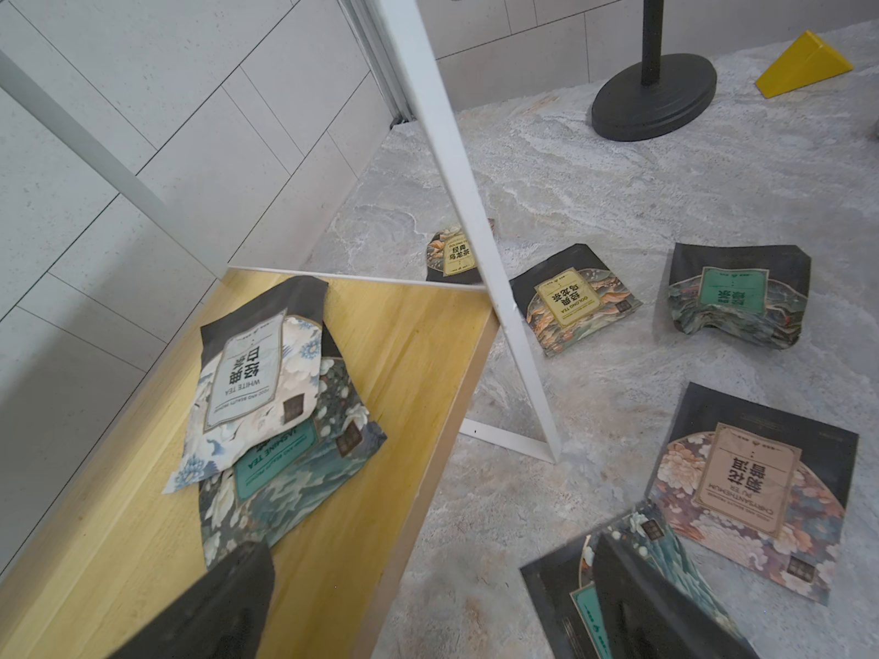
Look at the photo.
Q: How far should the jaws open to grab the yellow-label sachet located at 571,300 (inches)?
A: It's about 1.5 in across.
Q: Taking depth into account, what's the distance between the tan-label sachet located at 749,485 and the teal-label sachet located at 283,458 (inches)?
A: Close to 9.5 in.
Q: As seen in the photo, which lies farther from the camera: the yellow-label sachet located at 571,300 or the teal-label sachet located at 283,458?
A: The yellow-label sachet is farther.
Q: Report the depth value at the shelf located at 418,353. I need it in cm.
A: I'd estimate 13.4 cm.
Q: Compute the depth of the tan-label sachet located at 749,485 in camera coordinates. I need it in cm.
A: About 20.3 cm.
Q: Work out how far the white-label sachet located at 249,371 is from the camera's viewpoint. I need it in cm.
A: Roughly 15.7 cm from the viewpoint.
